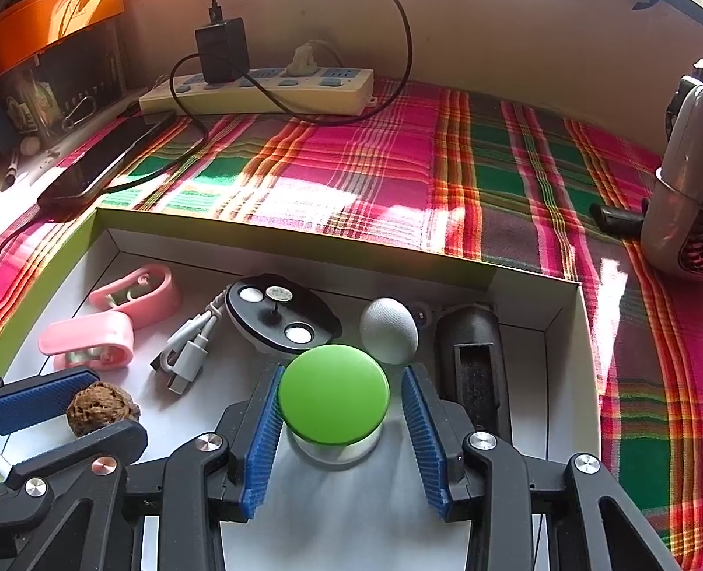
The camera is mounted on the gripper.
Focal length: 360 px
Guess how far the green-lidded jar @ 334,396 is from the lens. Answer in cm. Approximately 10.1 centimeters
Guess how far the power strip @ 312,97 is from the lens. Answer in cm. Approximately 28.5 centimeters
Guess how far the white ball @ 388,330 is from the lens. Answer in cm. Approximately 12.7 centimeters
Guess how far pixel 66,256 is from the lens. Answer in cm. Approximately 14.3 centimeters
